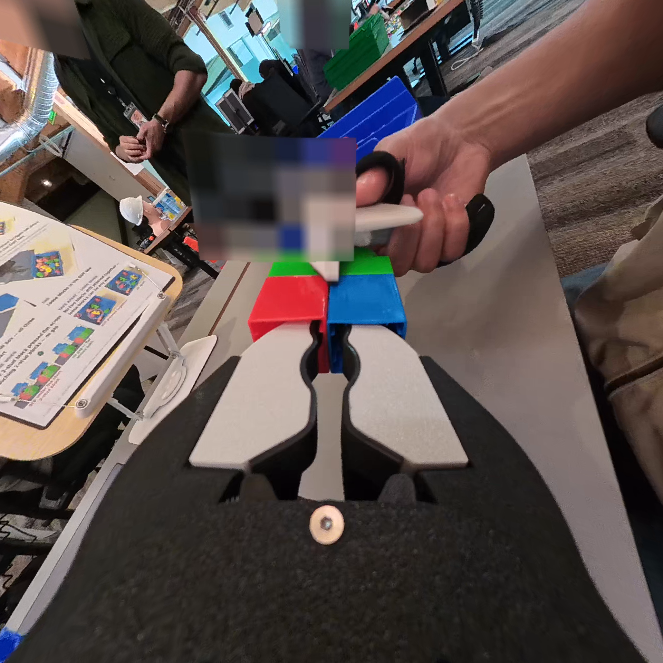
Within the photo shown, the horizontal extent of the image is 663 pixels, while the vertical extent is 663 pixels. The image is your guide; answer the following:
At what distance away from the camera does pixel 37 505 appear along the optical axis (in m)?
1.321

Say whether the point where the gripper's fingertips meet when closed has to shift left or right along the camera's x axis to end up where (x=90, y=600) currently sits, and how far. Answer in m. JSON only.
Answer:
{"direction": "left", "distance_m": 0.036}

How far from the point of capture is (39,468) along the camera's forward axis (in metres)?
1.234

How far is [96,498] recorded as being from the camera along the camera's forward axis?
494mm

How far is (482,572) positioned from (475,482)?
0.018m

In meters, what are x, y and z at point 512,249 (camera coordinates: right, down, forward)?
(0.169, -0.077, 0.259)

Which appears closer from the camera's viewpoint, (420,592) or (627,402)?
(420,592)

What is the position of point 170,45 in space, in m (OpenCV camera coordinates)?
(-0.633, -1.123, 1.091)

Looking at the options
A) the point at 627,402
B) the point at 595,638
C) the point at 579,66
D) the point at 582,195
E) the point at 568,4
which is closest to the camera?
the point at 595,638

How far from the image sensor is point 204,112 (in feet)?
4.134

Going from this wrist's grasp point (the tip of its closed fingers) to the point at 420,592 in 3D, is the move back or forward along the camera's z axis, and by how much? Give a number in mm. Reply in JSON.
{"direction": "back", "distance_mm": 102}

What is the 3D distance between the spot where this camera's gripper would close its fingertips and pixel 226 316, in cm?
51.4

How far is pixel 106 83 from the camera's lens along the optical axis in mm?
1136

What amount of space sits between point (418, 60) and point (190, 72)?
3041mm

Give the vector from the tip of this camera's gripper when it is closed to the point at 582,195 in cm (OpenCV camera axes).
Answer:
(97.7, -52.1, 94.0)

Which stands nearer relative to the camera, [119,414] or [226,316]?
[226,316]

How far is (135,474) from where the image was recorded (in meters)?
0.060

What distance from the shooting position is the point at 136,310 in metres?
0.458

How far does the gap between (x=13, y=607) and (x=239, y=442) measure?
2.332 meters

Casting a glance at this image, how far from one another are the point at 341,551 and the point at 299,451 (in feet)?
0.088

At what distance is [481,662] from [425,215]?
0.195m

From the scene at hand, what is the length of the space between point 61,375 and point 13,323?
10.0 centimetres

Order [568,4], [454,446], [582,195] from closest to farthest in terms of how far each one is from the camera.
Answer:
[454,446], [582,195], [568,4]

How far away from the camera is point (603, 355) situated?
246mm

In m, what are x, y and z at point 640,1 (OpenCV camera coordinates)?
(0.193, -0.206, 0.174)

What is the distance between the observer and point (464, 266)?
28.3cm

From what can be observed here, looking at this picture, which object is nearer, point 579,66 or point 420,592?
point 420,592
